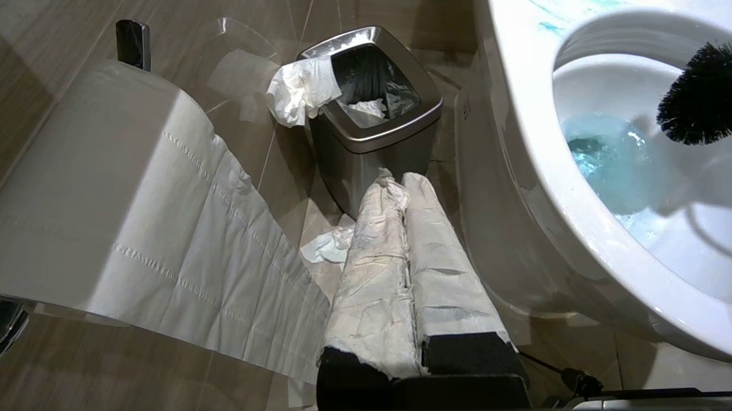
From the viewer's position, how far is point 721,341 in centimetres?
30.5

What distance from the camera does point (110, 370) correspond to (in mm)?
277

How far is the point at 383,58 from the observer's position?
0.665m

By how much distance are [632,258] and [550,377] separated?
1.380 feet

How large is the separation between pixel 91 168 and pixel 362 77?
621 mm

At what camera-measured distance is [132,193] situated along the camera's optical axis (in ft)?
0.507

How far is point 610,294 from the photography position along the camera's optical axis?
1.119 feet

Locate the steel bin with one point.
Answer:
[373, 108]

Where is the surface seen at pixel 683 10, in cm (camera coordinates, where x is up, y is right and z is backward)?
(24.6, 39.9, -48.9)

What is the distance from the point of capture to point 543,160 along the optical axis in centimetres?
38.7

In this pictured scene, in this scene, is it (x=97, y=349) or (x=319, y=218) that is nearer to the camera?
(x=97, y=349)

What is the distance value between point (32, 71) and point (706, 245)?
656mm

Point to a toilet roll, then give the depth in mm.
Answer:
(88,191), 146 mm

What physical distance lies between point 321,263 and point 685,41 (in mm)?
667

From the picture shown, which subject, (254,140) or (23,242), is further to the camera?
(254,140)

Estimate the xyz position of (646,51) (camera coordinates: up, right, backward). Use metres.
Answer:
(0.213, 0.387, -0.534)

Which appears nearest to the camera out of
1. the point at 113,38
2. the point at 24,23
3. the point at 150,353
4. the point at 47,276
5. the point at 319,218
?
the point at 47,276

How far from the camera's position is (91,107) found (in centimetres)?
15.5

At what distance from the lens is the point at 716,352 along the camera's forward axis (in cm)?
30.7
